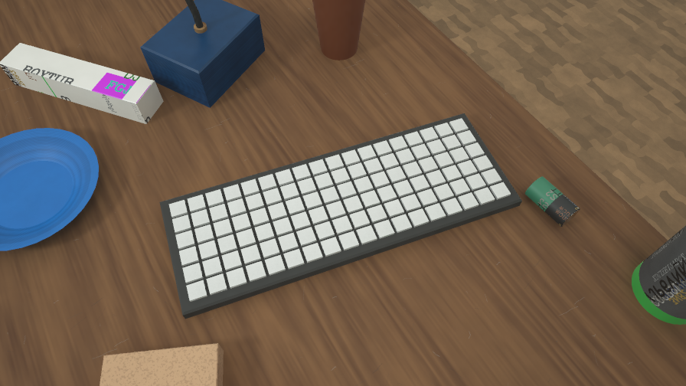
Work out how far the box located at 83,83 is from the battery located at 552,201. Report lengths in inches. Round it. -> approximately 21 in
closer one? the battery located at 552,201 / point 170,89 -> the battery located at 552,201
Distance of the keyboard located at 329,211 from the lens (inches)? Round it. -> approximately 20 in
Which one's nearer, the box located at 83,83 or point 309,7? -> the box located at 83,83
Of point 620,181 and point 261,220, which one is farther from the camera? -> point 620,181
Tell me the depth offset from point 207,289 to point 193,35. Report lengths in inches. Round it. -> approximately 5 in
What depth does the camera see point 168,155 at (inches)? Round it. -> approximately 23 in
